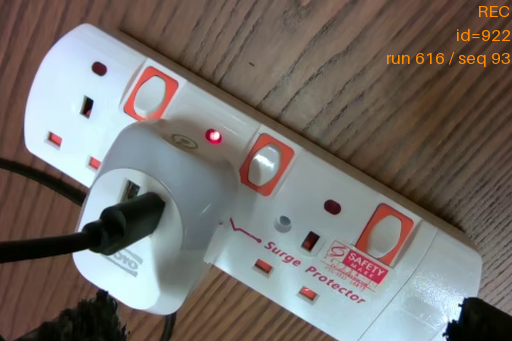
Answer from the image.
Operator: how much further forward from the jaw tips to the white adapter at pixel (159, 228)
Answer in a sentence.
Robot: In the pointing direction, the distance still to close between the jaws and the white adapter at pixel (159, 228) is 2.1 cm.
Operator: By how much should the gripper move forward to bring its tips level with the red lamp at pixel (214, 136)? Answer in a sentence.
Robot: To be level with the red lamp at pixel (214, 136), the gripper must still advance 6.1 cm.
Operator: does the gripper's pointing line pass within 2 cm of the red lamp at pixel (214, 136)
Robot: No
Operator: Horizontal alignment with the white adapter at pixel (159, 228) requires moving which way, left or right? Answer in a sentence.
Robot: The lateral correction needed for the white adapter at pixel (159, 228) is to the left.
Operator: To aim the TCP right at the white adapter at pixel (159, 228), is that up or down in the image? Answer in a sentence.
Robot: For the fingers to point right at the white adapter at pixel (159, 228), the wrist-cam view says move up.
